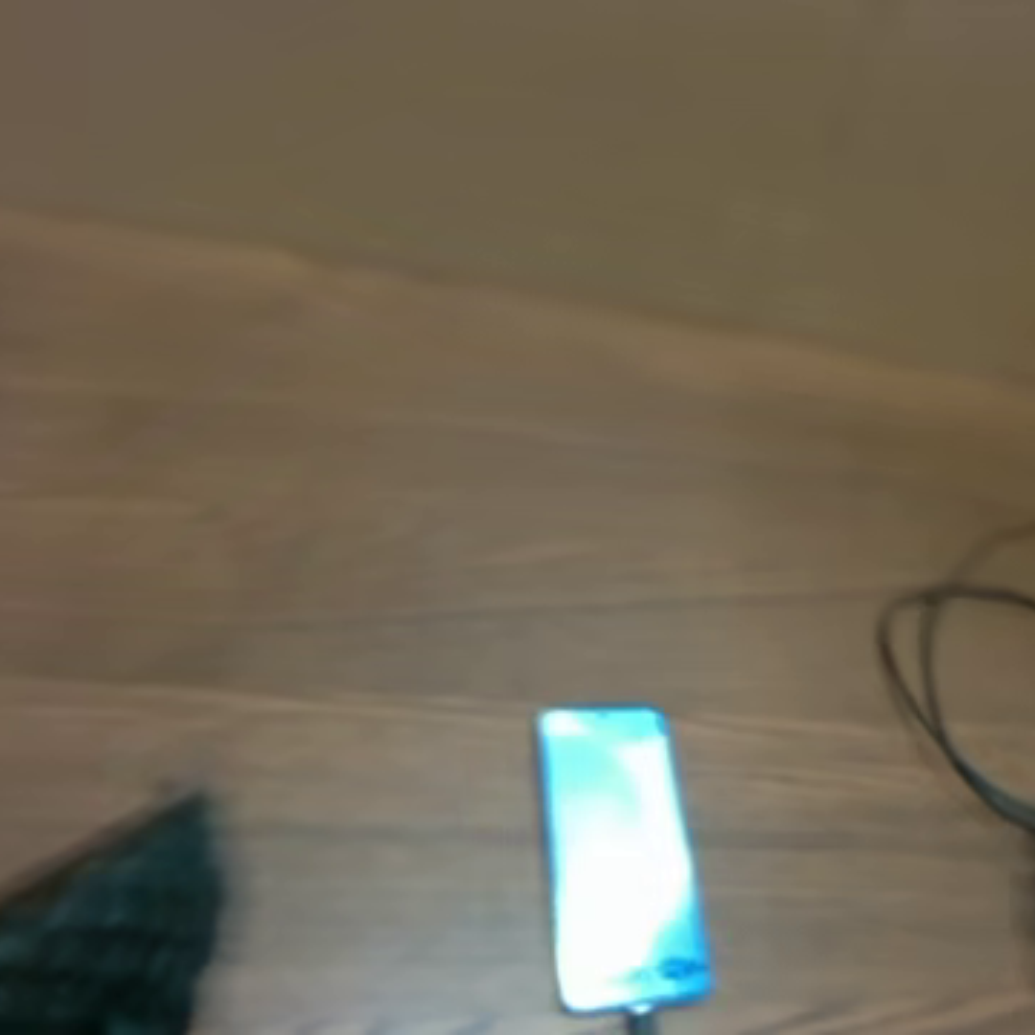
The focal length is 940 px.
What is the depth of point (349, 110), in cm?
63.8
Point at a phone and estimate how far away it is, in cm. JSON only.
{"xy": [631, 953], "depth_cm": 46.4}
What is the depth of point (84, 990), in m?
0.07
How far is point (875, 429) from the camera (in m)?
0.79
